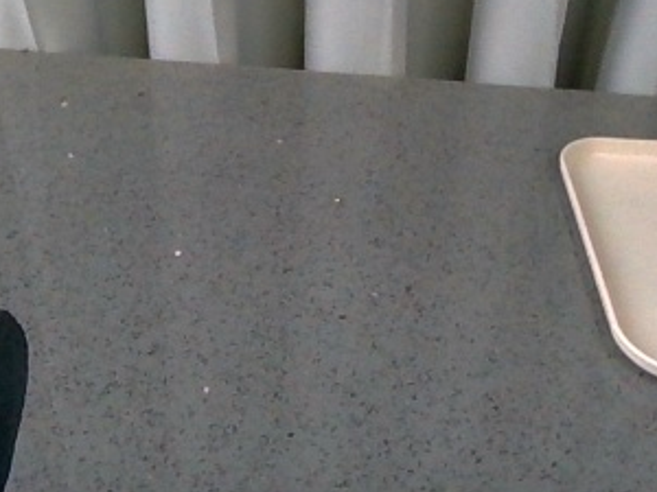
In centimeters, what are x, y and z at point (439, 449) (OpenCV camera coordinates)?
(4.8, 8.9, 39.7)

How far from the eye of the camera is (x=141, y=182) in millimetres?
558

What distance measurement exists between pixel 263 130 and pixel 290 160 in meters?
0.046

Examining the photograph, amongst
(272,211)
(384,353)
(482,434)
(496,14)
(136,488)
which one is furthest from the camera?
(496,14)

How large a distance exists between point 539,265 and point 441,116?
17.9cm

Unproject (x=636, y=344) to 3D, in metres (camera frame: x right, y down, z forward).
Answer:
(0.157, 0.049, 0.457)

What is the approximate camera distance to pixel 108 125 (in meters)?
0.618

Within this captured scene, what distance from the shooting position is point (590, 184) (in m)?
0.579

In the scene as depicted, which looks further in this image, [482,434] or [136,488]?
[482,434]

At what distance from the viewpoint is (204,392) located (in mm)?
417

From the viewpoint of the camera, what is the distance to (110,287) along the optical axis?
0.473m

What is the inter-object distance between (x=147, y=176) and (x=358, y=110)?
173 mm

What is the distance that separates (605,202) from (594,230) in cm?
3.5

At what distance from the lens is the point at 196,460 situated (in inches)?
15.17

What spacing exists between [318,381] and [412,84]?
1.095ft

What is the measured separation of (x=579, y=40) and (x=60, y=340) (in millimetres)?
483

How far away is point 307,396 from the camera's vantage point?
1.369ft

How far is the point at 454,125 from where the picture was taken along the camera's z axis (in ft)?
2.090

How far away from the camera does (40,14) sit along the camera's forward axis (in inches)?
26.74

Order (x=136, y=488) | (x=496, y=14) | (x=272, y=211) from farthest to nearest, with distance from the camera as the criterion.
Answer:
1. (x=496, y=14)
2. (x=272, y=211)
3. (x=136, y=488)

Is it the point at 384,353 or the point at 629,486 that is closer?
the point at 629,486

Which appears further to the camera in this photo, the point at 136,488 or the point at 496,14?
the point at 496,14

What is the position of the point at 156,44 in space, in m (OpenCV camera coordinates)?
(-0.141, -0.166, 0.703)
